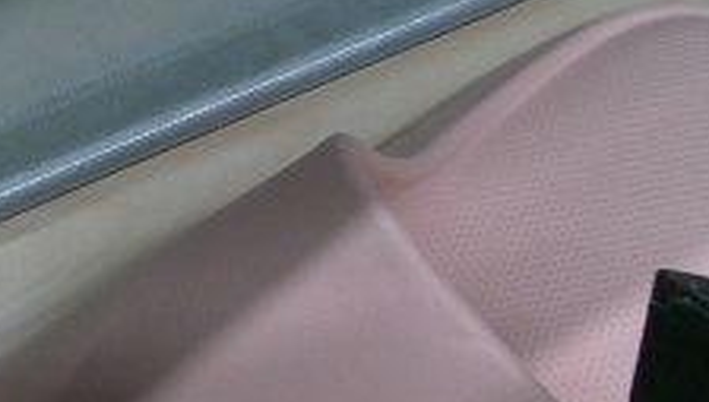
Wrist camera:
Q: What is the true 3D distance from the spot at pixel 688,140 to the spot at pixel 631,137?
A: 1.6 centimetres
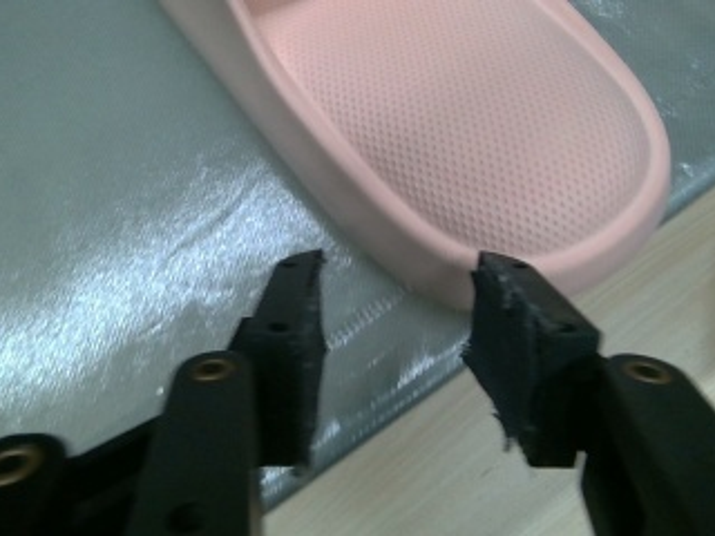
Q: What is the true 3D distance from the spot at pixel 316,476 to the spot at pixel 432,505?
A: 7.4 centimetres
